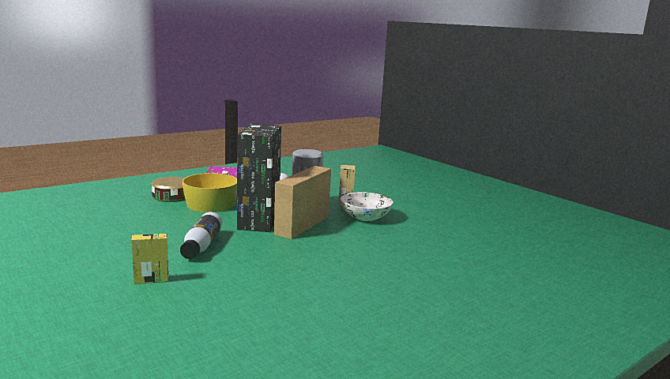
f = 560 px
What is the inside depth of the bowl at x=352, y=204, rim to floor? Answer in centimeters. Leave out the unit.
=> 3.7
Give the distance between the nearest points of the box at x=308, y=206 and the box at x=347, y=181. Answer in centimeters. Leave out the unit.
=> 7.6
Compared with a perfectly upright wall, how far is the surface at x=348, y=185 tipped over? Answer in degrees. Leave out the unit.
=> 0
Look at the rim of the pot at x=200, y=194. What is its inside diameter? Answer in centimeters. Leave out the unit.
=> 11.2
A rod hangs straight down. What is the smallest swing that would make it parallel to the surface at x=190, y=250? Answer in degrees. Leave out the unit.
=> 0
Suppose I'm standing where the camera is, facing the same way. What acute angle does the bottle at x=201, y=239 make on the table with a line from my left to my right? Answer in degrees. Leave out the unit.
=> 86
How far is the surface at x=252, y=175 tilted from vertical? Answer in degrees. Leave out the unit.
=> 0
